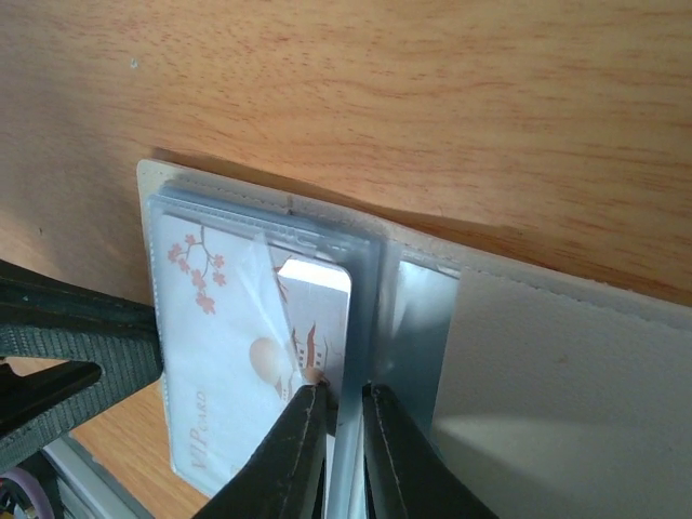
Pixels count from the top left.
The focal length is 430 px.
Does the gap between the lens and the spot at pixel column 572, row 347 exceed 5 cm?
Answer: Yes.
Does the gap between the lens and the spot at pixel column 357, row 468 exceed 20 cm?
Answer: No.
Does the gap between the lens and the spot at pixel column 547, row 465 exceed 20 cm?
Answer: No.
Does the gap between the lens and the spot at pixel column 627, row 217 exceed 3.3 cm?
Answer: Yes.
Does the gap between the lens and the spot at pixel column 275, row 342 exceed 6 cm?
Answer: Yes.
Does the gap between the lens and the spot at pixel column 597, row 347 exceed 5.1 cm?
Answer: Yes.
